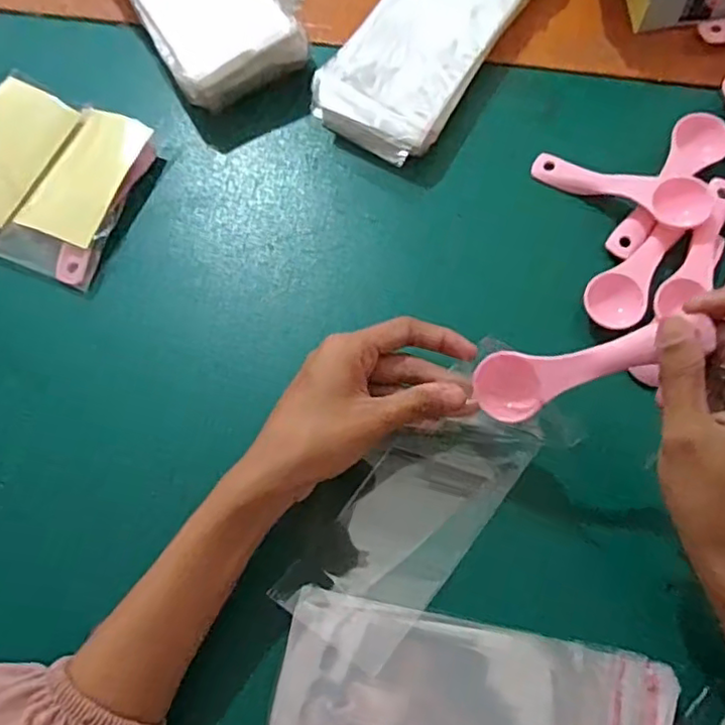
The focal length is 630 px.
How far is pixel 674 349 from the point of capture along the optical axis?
0.877ft

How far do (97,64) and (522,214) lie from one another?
309 millimetres

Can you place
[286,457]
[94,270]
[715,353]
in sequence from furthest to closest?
[94,270], [286,457], [715,353]

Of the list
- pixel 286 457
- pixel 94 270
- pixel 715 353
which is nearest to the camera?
pixel 715 353

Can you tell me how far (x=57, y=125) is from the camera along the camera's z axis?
45.0 centimetres

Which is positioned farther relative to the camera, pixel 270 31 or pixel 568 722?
pixel 270 31

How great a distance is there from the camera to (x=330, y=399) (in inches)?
12.44

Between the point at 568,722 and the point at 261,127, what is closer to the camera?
the point at 568,722

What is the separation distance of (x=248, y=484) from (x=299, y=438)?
0.033m

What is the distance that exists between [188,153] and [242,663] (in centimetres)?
32.4

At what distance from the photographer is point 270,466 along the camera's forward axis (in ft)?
1.010

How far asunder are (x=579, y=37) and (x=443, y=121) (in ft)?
0.420

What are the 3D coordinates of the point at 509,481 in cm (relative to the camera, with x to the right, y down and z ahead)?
(8.6, 7.1, 35.4)

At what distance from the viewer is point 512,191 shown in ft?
1.418

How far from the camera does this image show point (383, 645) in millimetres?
318

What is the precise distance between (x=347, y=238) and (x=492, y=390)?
172 mm

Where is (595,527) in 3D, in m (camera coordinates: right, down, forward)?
(0.136, 0.097, 0.349)

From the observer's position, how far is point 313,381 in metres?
0.319

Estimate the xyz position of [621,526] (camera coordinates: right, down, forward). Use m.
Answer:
(0.150, 0.096, 0.346)

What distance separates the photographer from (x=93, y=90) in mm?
470

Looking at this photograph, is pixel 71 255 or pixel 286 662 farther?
pixel 71 255

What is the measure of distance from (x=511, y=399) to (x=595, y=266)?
5.41 inches

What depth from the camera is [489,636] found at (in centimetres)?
31.6
